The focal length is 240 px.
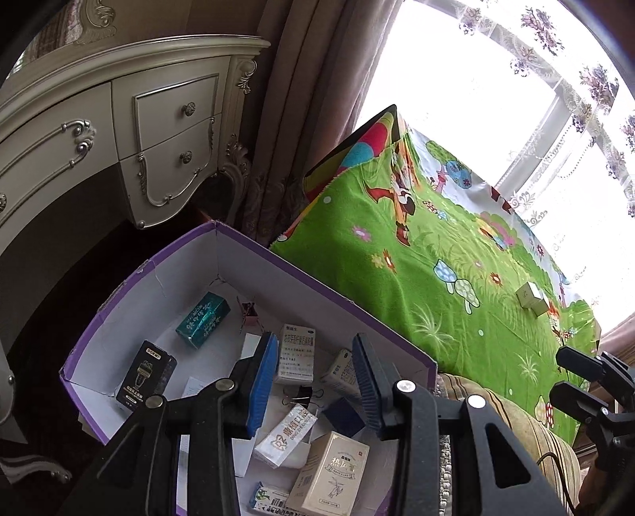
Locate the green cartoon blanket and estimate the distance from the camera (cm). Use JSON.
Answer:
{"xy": [377, 278], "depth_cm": 25.3}

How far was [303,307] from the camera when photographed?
0.916ft

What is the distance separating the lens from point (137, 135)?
0.28 metres

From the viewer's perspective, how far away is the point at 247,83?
0.43 metres

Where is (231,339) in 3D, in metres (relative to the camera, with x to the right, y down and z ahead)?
(-0.103, 0.083, 0.293)

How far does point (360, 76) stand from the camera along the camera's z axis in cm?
41.5

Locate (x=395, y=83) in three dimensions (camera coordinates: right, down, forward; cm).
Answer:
(25.4, -59.0, 55.3)

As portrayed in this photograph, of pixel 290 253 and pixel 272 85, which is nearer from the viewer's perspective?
pixel 290 253

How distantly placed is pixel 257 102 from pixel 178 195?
0.31 m

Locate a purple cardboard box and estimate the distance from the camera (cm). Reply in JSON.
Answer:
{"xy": [131, 286], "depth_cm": 18.9}

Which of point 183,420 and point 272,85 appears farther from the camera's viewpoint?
point 272,85

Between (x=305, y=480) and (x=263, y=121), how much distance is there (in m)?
0.70

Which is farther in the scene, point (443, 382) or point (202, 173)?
point (202, 173)

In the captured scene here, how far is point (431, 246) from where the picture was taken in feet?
1.16

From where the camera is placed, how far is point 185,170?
0.45 metres

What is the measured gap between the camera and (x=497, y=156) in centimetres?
55.3

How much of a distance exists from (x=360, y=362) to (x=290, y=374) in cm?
17.9

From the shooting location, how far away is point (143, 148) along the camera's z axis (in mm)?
303

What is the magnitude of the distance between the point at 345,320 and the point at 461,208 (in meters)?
0.48
